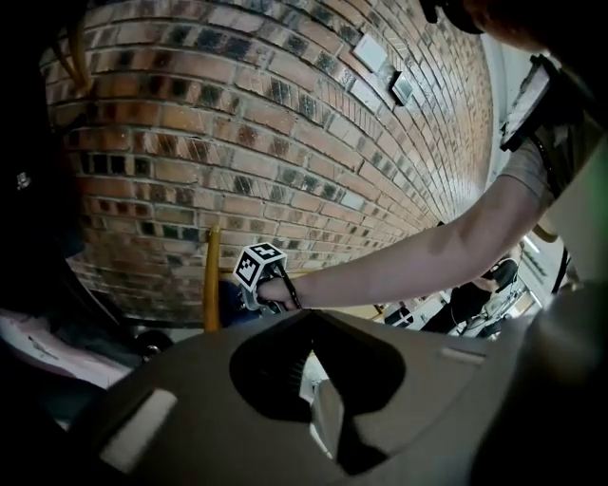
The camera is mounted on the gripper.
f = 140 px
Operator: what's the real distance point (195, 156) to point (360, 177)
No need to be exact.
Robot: I get 48 centimeters.
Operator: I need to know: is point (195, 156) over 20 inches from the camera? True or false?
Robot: False.
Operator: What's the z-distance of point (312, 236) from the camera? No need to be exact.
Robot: Roughly 57 centimeters.
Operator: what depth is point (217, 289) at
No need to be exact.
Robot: Roughly 25 centimeters from the viewpoint.
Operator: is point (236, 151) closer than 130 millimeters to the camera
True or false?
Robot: False.
